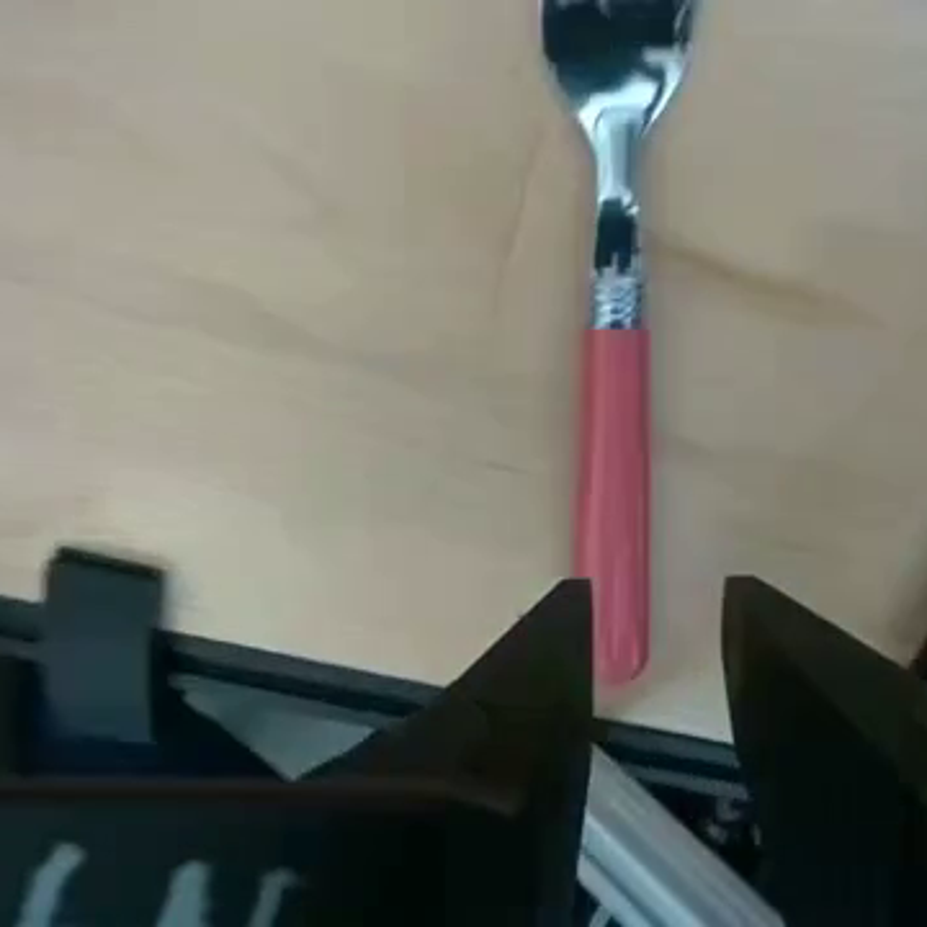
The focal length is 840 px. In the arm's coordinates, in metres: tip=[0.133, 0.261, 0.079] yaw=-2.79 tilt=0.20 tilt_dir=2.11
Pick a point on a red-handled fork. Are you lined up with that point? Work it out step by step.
Red-handled fork: pixel (616, 387)
Where the gripper would land: (608, 350)
Error right in the picture ≈ 0.002 m
Error up in the picture ≈ -0.009 m
Picture right, in the arm's axes = (cos(yaw), sin(yaw)) = (cos(-2.79), sin(-2.79)) = (-0.939, -0.344)
Picture up, in the arm's axes = (-sin(yaw), cos(yaw)) = (0.344, -0.939)
Move = error right × picture right + error up × picture up = 0.002 × (-0.939, -0.344) + (-0.009) × (0.344, -0.939) = (-0.005, 0.008) m
New position = tip + move = (0.133, 0.261) + (-0.005, 0.008) = (0.128, 0.269) m
Length of the move = √((-0.005)² + 0.008²) = 0.009 m
Lined up (within 0.02 m)? 0.009 < 0.02, so yes
